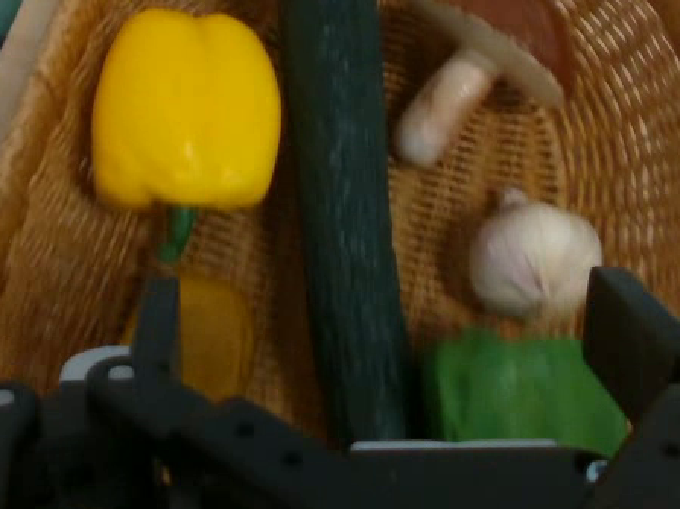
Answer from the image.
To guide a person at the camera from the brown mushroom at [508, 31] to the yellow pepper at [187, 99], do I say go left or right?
left
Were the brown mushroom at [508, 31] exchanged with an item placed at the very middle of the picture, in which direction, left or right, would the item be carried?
right
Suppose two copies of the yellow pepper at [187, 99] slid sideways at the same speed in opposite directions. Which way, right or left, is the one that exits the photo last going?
right
